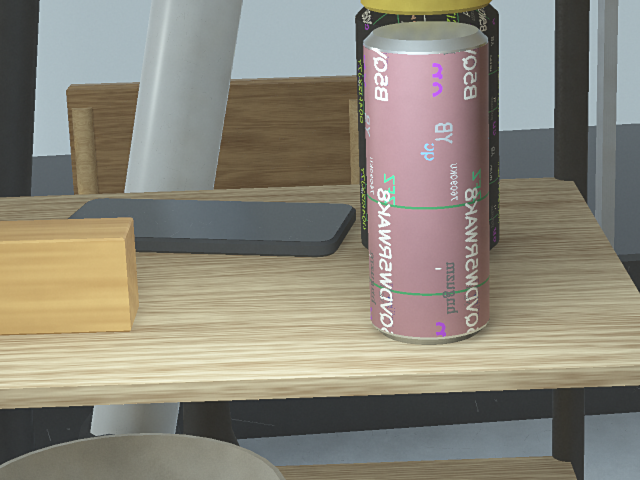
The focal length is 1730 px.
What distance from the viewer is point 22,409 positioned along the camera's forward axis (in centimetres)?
137.3

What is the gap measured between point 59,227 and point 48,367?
75 millimetres

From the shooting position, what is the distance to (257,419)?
1560mm

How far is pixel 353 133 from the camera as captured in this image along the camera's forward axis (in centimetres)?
237.2

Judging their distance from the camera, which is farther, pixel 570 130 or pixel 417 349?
pixel 570 130

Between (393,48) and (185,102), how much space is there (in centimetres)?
44.2

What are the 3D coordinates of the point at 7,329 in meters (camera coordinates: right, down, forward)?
(-0.141, 0.040, 0.782)

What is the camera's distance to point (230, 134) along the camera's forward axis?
238.4 centimetres

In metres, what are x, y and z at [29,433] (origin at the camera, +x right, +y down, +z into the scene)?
(-0.232, 0.155, 1.385)

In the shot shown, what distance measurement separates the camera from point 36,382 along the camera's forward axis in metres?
0.73

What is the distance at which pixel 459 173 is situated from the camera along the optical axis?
73.0 cm

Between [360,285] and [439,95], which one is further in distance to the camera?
[360,285]

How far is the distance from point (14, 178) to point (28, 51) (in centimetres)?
9.8

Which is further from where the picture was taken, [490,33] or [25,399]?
[490,33]

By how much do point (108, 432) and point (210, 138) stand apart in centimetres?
22.3

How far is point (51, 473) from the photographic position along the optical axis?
3.279 feet

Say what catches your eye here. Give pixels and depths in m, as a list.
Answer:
- phone (229,226): 0.908 m

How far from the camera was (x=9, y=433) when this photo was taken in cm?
136.7
